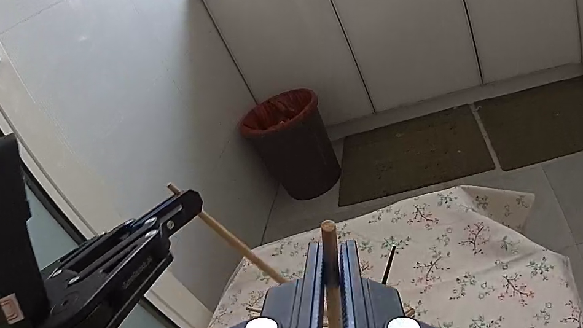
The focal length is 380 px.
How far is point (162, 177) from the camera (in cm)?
82.9
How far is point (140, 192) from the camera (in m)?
0.751
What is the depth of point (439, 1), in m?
1.086
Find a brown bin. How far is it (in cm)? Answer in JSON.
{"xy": [285, 129], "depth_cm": 109.1}
